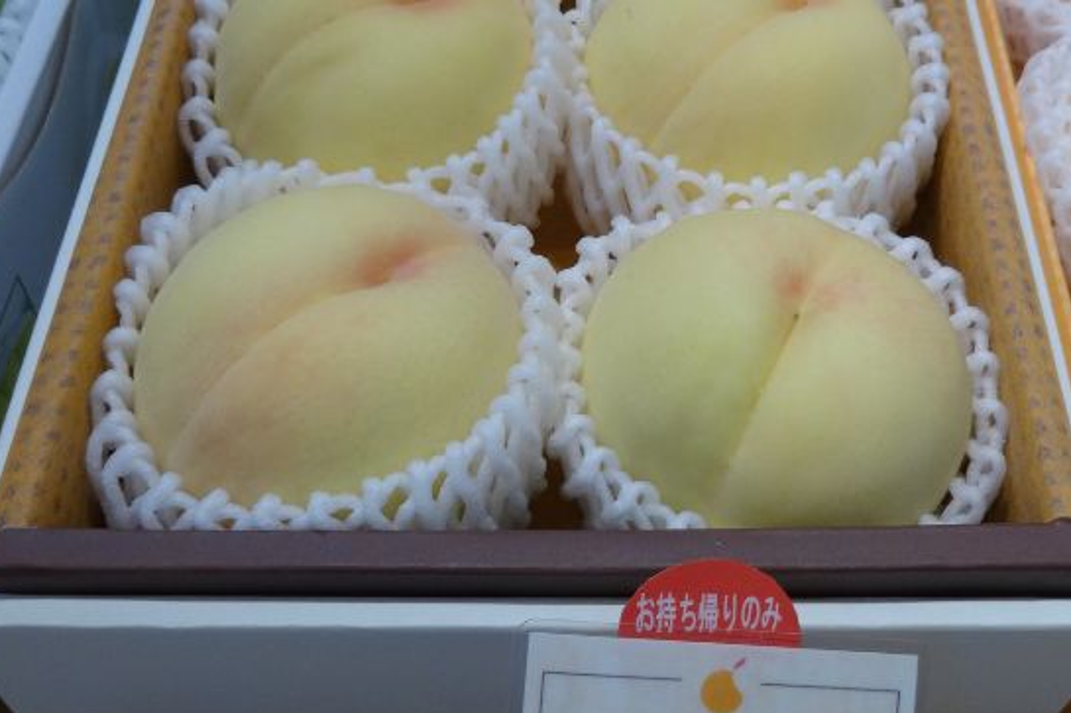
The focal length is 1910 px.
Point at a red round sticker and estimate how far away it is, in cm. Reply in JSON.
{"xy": [712, 605], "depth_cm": 37.5}
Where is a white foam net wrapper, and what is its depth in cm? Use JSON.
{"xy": [382, 499], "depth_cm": 43.4}
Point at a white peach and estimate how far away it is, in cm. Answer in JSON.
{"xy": [779, 376], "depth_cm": 44.5}
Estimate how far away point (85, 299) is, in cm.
46.8
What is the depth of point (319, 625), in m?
0.41
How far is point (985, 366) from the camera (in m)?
0.49
